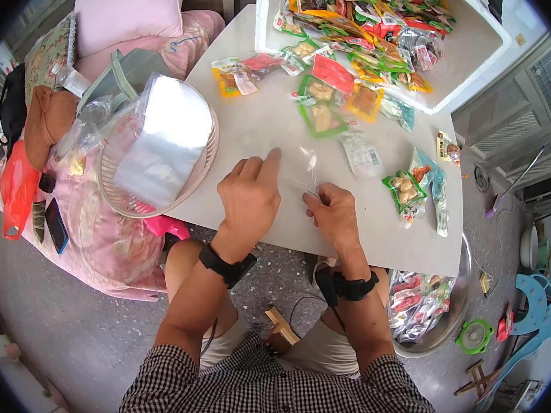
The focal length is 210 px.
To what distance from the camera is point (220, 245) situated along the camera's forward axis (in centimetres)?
27.3

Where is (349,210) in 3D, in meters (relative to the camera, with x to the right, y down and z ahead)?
(0.109, 0.006, 0.298)

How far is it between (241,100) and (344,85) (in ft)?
0.776

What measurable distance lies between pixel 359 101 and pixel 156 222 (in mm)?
496

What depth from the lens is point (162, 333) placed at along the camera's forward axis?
0.774ft

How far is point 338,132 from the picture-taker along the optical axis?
40.1 centimetres

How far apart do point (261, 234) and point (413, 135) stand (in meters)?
0.458

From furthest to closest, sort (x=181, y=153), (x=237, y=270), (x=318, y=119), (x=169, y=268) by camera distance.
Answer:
(x=318, y=119) > (x=181, y=153) > (x=169, y=268) > (x=237, y=270)

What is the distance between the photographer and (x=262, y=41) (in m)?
0.381

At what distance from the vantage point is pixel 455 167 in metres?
0.431

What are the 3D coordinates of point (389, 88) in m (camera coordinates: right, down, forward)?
(0.290, -0.302, 0.418)

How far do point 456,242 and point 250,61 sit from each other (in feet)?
2.256

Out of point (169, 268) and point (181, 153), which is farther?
point (181, 153)

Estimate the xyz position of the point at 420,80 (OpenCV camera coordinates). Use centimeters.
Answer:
(41.1, -35.9, 40.9)

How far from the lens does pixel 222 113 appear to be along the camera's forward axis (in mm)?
397

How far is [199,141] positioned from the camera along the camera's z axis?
0.359 metres

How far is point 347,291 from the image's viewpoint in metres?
0.308

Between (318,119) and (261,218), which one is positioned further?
(318,119)

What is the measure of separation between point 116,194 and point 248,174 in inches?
14.52

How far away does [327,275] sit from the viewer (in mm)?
329

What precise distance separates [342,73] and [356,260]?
1.340ft

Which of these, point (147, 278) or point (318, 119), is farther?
point (147, 278)

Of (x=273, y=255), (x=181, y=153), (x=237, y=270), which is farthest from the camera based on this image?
(x=273, y=255)
